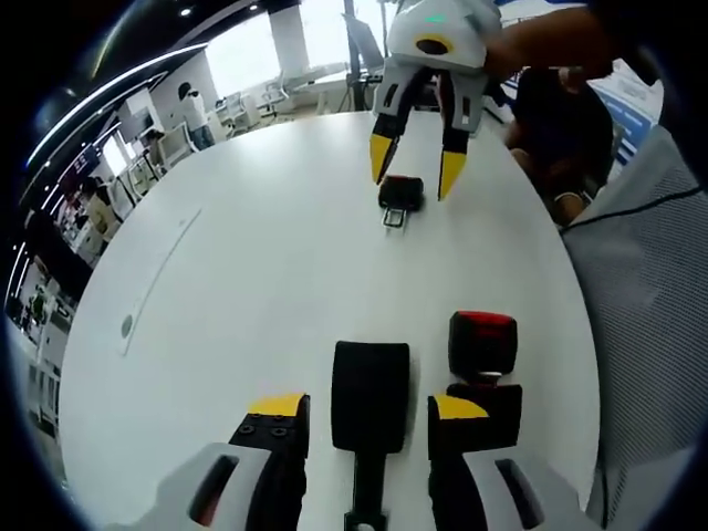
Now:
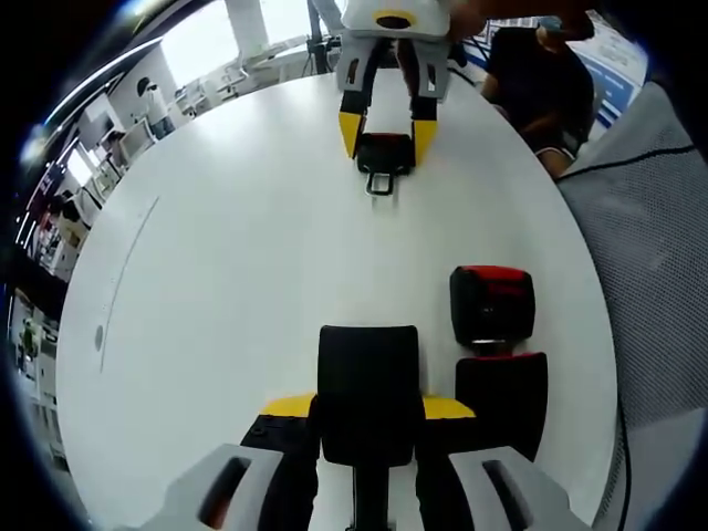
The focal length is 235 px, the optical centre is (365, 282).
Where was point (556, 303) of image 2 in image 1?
[545, 348]
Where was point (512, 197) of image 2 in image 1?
[518, 251]
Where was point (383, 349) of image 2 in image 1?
[388, 370]
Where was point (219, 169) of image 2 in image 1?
[261, 197]
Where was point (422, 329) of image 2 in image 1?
[423, 360]
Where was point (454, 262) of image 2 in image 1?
[457, 308]
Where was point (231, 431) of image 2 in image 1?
hidden
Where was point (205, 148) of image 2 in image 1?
[247, 172]
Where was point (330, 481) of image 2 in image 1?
[329, 477]
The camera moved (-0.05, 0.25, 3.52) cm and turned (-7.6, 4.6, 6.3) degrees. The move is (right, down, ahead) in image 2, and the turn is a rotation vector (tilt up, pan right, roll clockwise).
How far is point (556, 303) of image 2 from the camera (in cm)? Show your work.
Match in image 1: (545, 348)
Lens distortion: too large to triangulate
Depth by eye ≈ 13.7 cm
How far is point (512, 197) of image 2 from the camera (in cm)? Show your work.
Match in image 1: (518, 251)
Lens distortion: too large to triangulate
Depth by eye ≈ 18.2 cm
